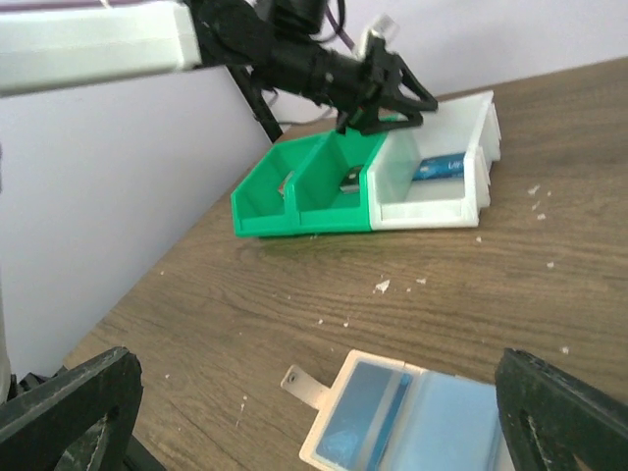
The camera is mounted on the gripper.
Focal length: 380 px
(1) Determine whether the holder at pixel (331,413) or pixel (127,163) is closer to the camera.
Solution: The holder at pixel (331,413).
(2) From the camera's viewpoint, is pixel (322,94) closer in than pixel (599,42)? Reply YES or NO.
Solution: YES.
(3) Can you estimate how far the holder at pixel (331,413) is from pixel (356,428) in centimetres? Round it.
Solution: 3cm.
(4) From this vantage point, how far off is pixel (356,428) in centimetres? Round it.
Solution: 31cm.
